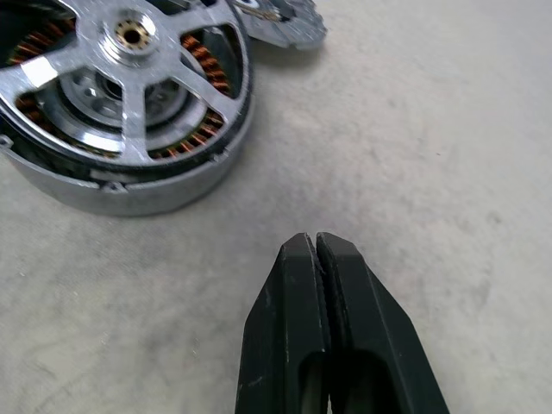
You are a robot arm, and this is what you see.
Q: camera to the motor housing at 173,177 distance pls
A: 10.7 cm
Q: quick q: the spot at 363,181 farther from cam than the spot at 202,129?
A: yes
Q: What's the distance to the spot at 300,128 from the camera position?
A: 15.4 cm
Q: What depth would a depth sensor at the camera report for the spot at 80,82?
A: 10.3 cm
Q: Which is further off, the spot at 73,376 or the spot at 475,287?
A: the spot at 475,287
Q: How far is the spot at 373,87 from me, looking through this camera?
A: 18.2 cm
